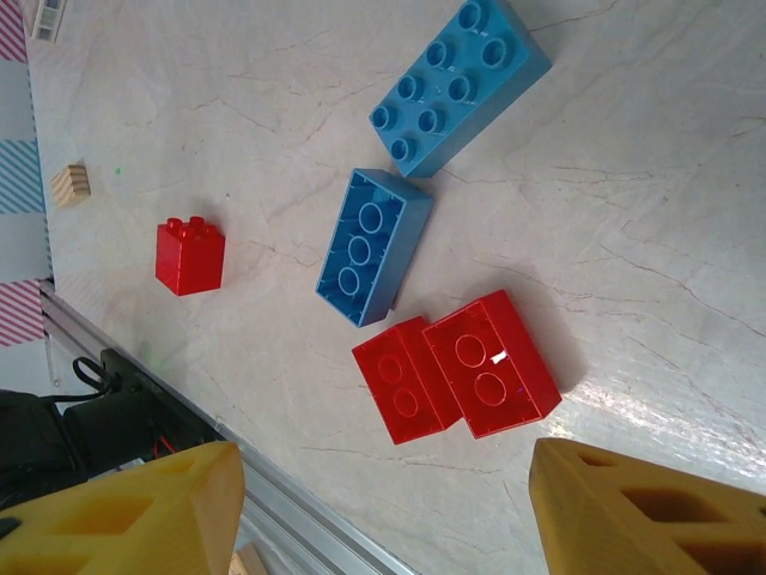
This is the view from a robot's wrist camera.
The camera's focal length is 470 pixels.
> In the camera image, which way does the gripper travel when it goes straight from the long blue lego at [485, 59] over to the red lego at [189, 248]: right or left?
left
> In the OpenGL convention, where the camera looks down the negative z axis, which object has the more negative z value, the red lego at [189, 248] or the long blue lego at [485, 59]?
the red lego
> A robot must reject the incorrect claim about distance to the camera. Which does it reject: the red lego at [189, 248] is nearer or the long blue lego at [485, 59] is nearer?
the red lego is nearer
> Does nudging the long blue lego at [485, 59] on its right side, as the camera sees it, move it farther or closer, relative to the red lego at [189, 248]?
closer
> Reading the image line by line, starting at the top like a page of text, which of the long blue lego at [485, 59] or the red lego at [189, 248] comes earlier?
the long blue lego
